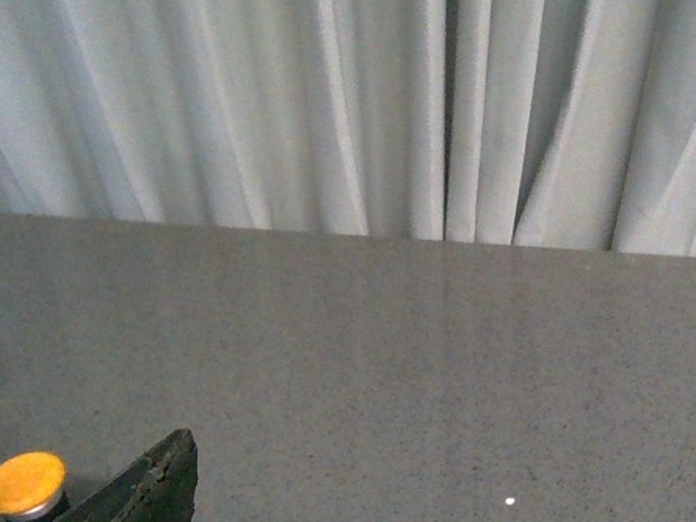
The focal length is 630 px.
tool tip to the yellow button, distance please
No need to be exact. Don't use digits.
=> twelve inches
